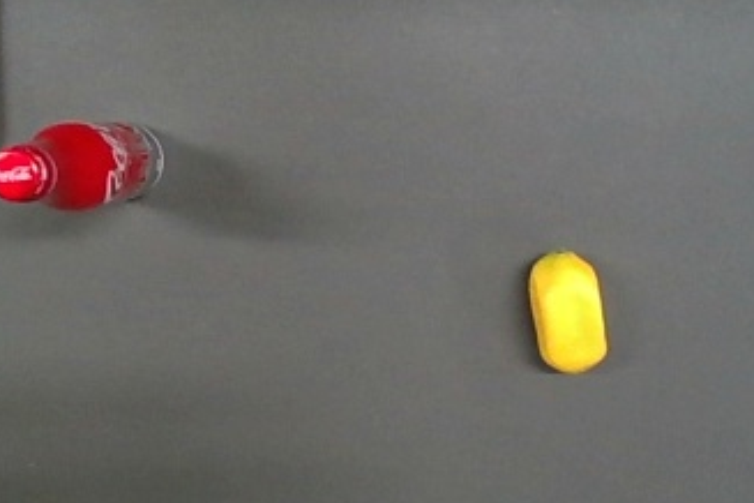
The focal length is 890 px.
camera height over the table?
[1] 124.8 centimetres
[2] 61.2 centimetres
2

